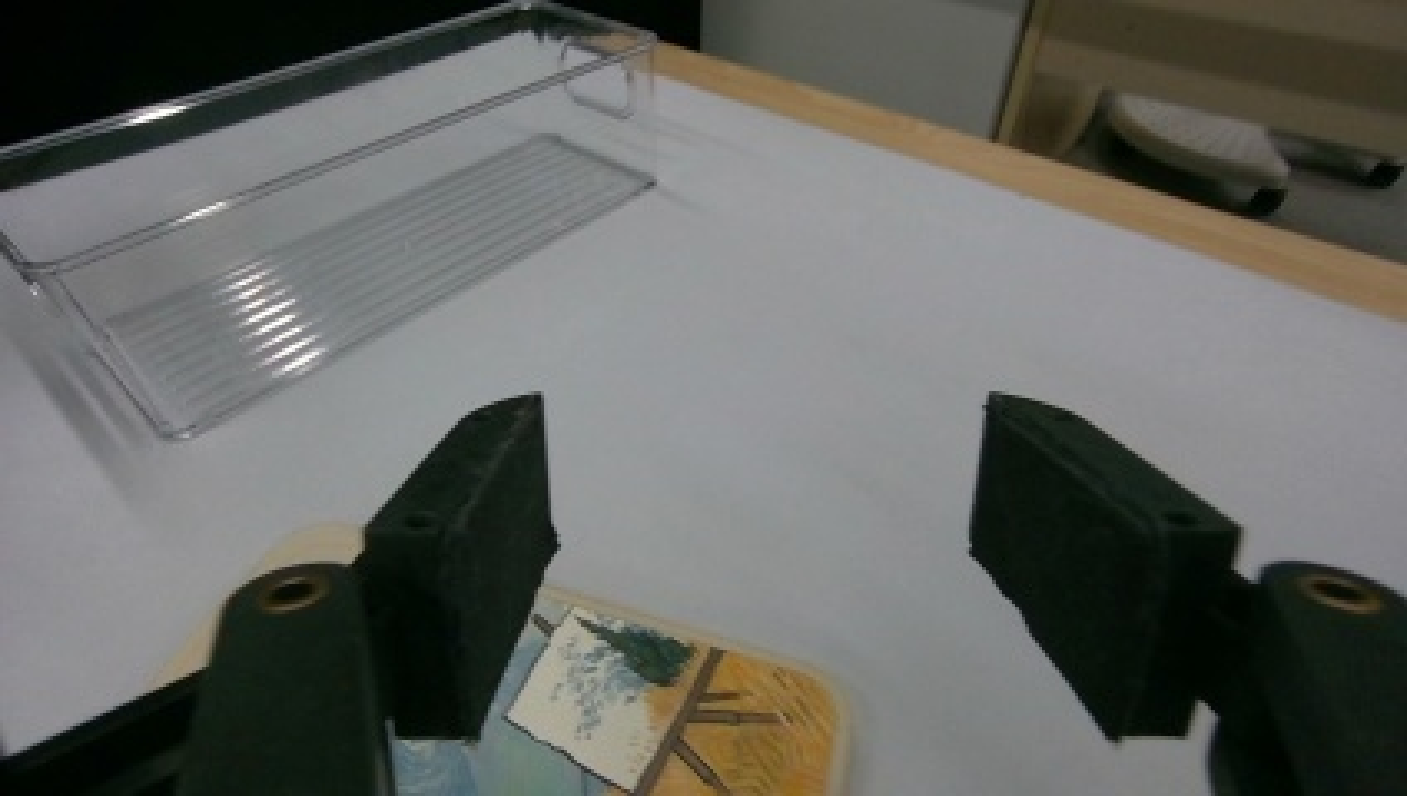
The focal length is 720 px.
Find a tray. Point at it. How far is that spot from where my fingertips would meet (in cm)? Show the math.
Where the fingertips would meet: pixel (758, 439), depth ≈ 11.2 cm
Tray: pixel (217, 290), depth ≈ 28.2 cm
Ahead = object depth - fingertip depth = 28.2 - 11.2 = 17.0 cm
Right of the fingertips ≈ -20.0 cm
Down from the fingertips ≈ -4.9 cm
Straight-line distance = √(ahead² + right² + down²) = √(17.0² + (-20.0)² + (-4.9)²) = 26.7 cm
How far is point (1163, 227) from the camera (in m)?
0.391
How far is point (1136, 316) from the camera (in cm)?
29.9
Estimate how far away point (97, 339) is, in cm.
22.9
